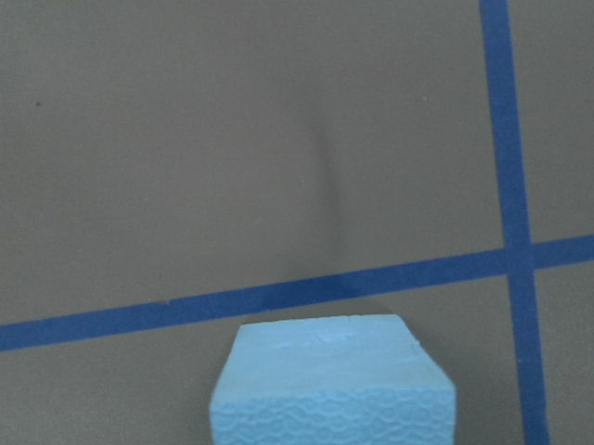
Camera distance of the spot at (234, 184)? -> 6.2in
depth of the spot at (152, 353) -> 6.4in
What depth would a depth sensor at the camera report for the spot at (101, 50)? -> 6.0in
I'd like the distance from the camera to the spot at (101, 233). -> 6.2in
